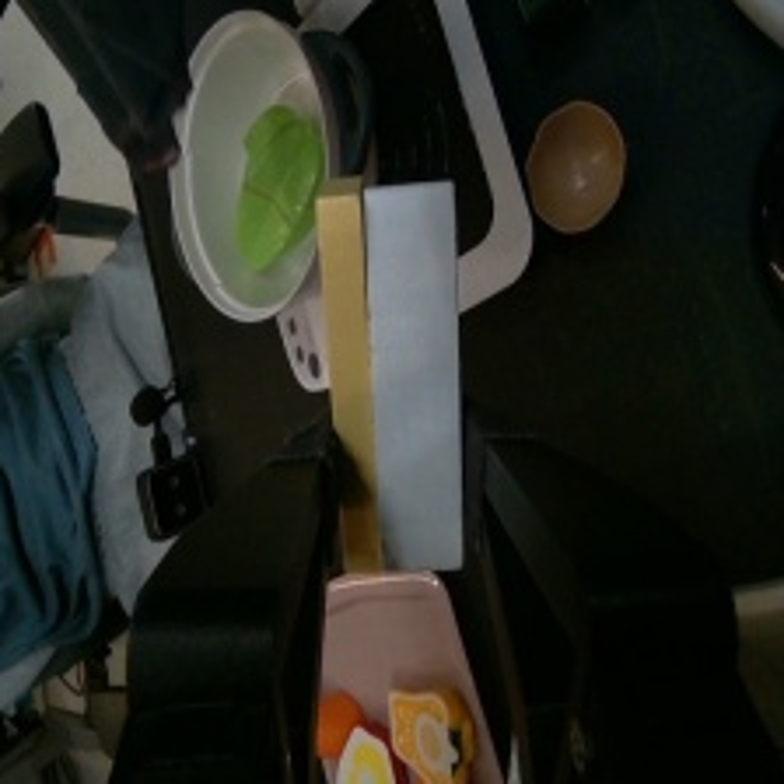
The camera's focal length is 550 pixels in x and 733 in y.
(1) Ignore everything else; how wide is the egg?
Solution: approx. 0.044 m
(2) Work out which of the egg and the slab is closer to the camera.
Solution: the slab
